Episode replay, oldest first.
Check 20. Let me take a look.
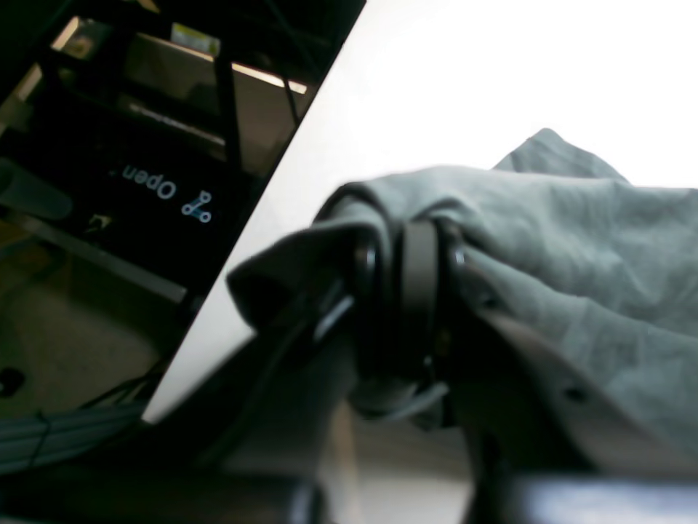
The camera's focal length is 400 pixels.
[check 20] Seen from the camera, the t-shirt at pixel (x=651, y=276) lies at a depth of two hundred twenty-two millimetres.
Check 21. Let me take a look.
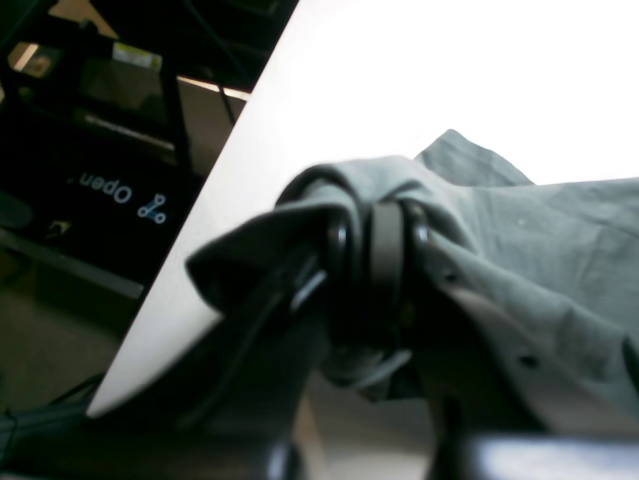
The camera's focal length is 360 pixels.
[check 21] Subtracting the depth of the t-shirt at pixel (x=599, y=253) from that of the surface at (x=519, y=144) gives sixty-eight millimetres.
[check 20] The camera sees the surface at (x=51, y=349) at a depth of one thousand one hundred ninety-nine millimetres.
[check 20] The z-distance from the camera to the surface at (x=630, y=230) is two hundred twenty-nine millimetres.
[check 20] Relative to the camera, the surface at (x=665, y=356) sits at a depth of two hundred ten millimetres.
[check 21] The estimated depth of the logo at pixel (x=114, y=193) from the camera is eight hundred fifty-seven millimetres.
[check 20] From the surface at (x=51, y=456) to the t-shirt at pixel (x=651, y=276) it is seven hundred sixteen millimetres.
